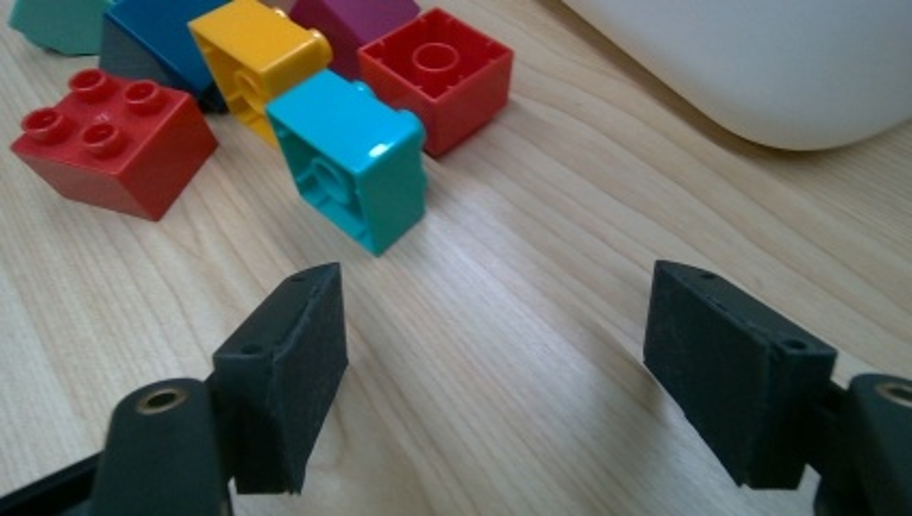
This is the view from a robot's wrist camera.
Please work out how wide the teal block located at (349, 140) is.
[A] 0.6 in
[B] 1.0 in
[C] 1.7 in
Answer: C
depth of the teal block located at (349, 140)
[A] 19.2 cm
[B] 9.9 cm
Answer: B
